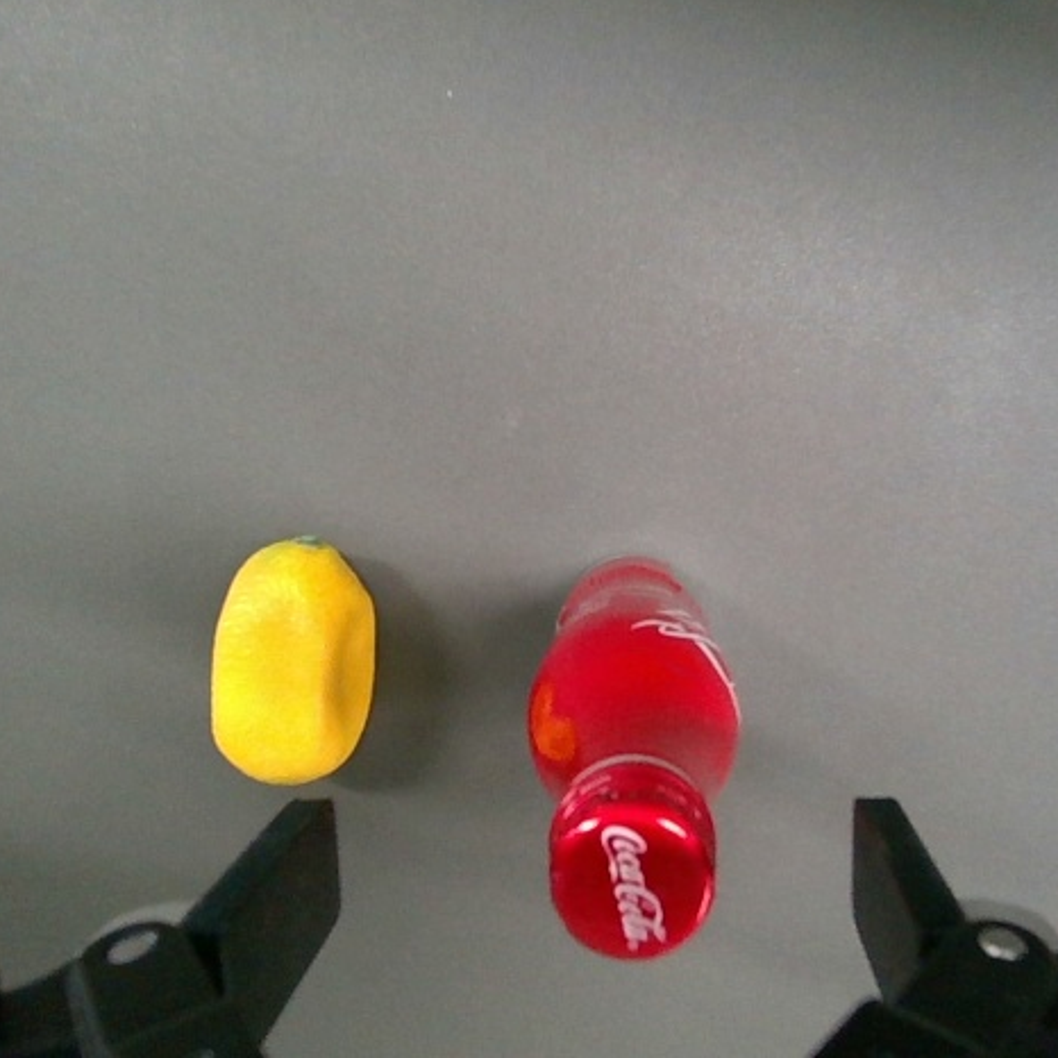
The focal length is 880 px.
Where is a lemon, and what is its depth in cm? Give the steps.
Pixel: (294, 666)
Opposite edges: (292, 539), (292, 784)
Size in pixels = 784 - 539 = 245 px
Physical size: about 7.7 cm
Depth = focal length * physical size / size in pixels = 880 * 7.7 / 245 = 27.7 cm
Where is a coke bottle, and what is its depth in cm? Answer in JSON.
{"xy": [632, 704], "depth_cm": 16.9}
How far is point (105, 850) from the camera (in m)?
0.312
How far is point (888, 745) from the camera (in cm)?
31.5
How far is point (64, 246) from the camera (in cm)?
29.1
